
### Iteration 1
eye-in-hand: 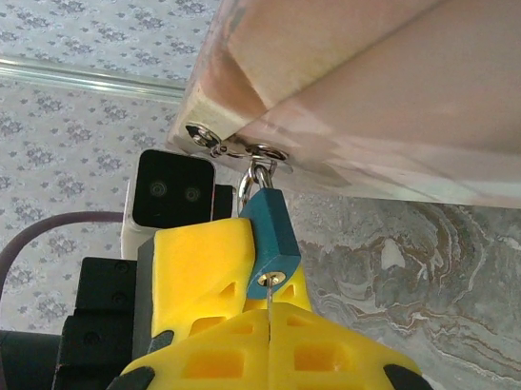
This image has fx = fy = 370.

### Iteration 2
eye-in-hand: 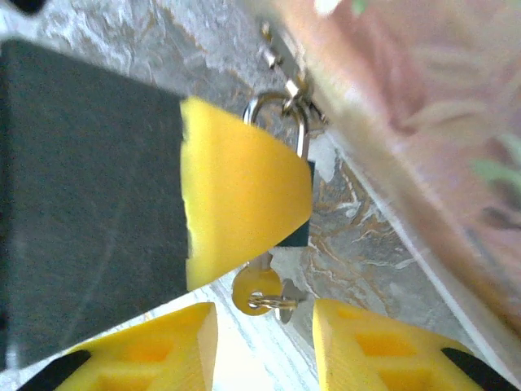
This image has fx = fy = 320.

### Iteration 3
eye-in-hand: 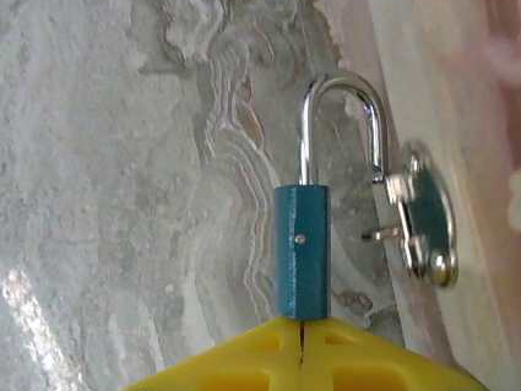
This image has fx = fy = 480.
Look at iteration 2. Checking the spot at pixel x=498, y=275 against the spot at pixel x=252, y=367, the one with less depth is the spot at pixel x=498, y=275.
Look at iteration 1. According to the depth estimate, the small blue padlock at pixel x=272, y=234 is 10.5 cm from the camera.
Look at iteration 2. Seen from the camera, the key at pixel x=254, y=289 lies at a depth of 10.9 cm.
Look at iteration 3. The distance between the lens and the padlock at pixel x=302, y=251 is 8.9 cm.
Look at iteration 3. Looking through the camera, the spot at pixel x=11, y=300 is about 15.5 cm away.
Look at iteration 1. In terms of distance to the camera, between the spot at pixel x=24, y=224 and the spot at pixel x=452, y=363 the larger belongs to the spot at pixel x=24, y=224.
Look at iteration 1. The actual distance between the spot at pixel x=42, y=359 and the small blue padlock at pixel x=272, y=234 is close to 16.5 cm.
